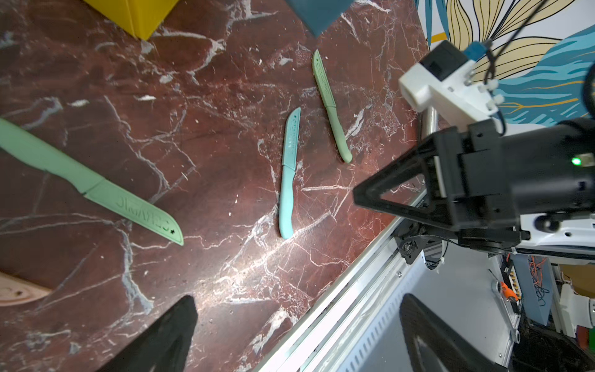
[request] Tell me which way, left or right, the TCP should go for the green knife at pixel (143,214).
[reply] Left.
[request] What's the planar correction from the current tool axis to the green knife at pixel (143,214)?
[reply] Left 14.3 centimetres, down 2.2 centimetres.
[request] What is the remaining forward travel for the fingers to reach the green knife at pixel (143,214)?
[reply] 9.9 centimetres.
